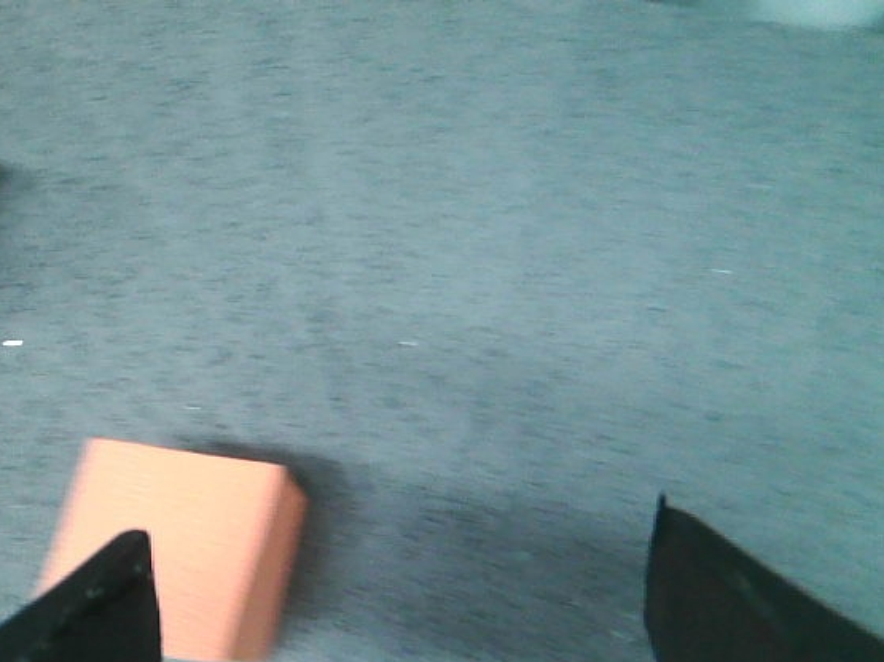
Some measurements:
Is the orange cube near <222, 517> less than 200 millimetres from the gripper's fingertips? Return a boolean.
True
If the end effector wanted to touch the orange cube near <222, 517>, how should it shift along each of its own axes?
Left 53 millimetres; down 55 millimetres; forward 105 millimetres
